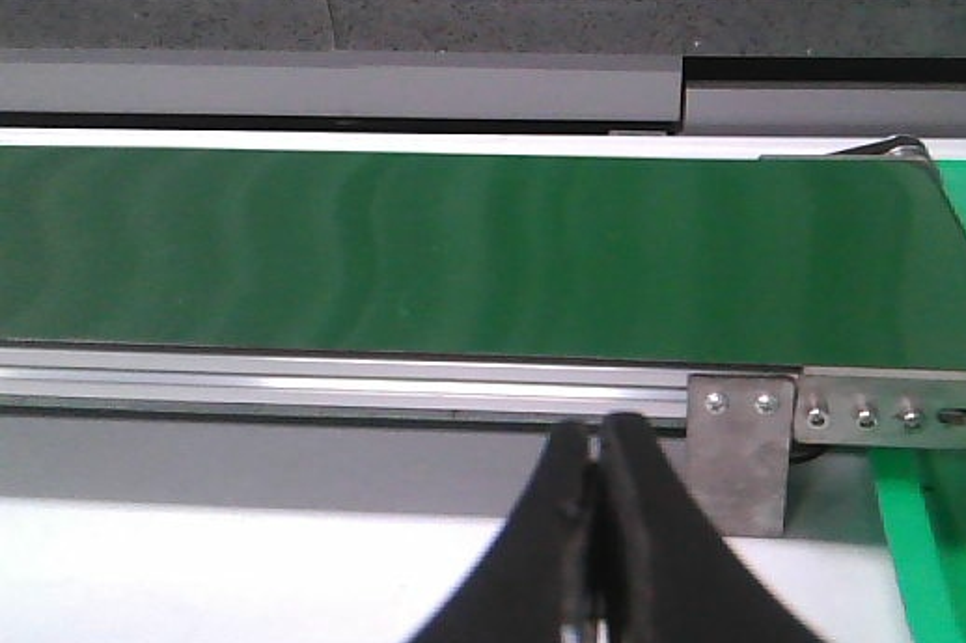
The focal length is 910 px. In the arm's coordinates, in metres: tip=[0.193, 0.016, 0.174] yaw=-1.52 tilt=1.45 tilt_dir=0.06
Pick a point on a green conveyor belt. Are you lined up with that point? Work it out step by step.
Green conveyor belt: at (469, 250)
Going straight down, the gripper lands: below the image
Offset right in the image ≈ -0.058 m
Offset up in the image ≈ 0.224 m
Image right, in the arm's axes = (cos(yaw), sin(yaw)) = (cos(-1.52), sin(-1.52)) = (0.051, -0.999)
Image up, in the arm's axes = (-sin(yaw), cos(yaw)) = (0.999, 0.051)
Move = offset right · image right + offset up · image up = -0.058 · (0.051, -0.999) + 0.224 · (0.999, 0.051) = (0.221, 0.069) m
Goal = tip + move = (0.193, 0.016) + (0.221, 0.069) = (0.414, 0.085) m
Distance to move = √(0.221² + 0.069²) = 0.232 m
Lined up (within 0.02 m)? 0.232 ≥ 0.02, so no
